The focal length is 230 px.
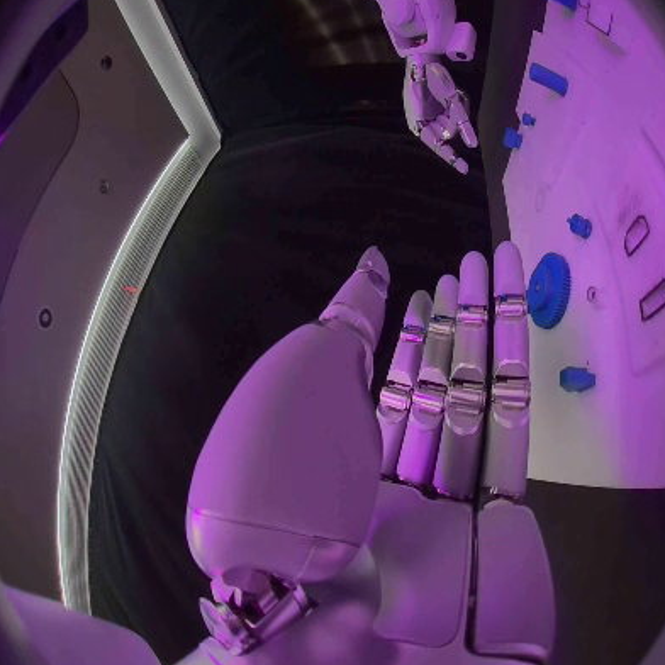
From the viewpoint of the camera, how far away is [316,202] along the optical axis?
0.795m

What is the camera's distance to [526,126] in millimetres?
177

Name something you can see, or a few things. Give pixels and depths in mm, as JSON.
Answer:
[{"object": "gear", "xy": [548, 289], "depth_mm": 155}]

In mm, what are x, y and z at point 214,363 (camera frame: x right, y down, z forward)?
(-400, 81, 720)

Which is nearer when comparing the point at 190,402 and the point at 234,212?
the point at 190,402

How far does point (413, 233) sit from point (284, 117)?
98.6 centimetres

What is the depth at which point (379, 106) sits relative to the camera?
0.906m

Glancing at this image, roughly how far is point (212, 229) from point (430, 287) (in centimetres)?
92.8

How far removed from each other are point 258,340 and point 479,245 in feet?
2.357

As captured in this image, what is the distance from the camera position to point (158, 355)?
2.682 feet

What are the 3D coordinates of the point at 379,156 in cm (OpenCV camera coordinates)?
(17.2, -55.2, 79.0)

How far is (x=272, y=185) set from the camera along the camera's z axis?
904 millimetres

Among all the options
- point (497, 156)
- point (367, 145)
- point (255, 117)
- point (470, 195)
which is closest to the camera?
point (497, 156)

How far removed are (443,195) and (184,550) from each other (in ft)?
4.254

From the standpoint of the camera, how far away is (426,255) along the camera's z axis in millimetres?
624

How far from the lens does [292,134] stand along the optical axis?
39.23 inches

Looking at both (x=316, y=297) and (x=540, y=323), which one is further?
(x=316, y=297)

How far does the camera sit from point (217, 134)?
1.218 metres
